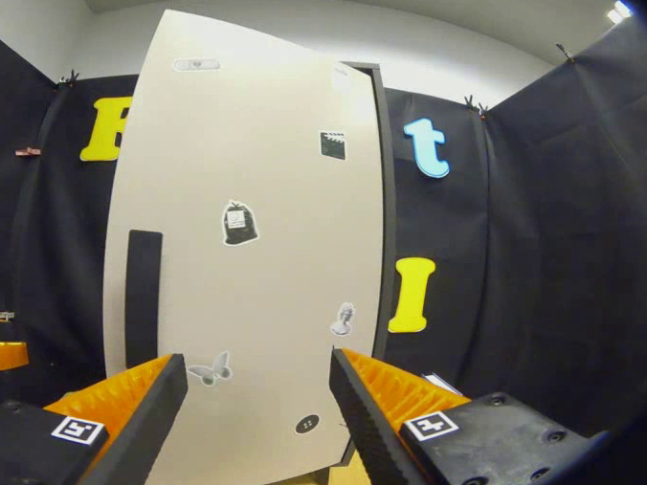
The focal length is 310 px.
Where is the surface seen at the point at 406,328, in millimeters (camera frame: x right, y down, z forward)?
(312, 353, 1055)

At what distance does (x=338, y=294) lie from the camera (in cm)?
39.7

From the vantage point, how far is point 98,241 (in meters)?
0.79

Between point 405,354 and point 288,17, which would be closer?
point 405,354

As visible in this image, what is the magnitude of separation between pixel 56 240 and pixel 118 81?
0.74 meters

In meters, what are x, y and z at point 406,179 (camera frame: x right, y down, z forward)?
(0.313, -0.253, 1.082)

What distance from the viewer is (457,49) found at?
4.835ft

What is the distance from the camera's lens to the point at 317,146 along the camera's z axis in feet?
1.26

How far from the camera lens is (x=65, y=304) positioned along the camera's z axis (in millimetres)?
742

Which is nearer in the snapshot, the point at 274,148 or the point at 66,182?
the point at 274,148

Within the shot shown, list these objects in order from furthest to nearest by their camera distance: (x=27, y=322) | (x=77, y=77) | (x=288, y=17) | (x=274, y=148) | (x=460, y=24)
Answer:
1. (x=460, y=24)
2. (x=288, y=17)
3. (x=77, y=77)
4. (x=27, y=322)
5. (x=274, y=148)

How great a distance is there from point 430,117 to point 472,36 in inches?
51.76

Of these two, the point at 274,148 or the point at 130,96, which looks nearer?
the point at 274,148

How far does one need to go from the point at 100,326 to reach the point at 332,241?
0.88 m

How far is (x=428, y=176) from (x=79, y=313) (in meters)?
1.36

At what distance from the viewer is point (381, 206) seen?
1.472 ft

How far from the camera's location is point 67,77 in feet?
2.57

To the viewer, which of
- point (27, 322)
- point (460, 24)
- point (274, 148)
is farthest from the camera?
point (460, 24)

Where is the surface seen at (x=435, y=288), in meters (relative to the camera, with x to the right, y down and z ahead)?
(0.426, 0.196, 1.086)

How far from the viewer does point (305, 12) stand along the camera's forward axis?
4.331ft

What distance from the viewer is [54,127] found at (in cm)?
74.4

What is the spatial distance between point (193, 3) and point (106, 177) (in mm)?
1470

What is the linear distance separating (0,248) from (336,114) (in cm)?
109.9
